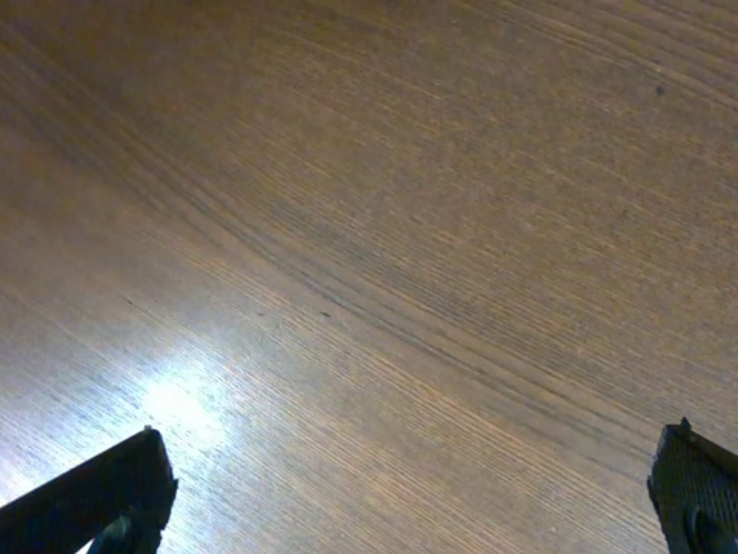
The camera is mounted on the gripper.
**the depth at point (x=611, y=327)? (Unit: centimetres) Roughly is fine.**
22cm

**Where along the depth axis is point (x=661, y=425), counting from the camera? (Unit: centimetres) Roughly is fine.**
21cm

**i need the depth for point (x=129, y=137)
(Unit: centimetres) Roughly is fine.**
32cm

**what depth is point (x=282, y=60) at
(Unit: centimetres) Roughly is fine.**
28cm

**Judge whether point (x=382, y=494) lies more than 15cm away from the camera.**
yes

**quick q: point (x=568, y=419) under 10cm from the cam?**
no

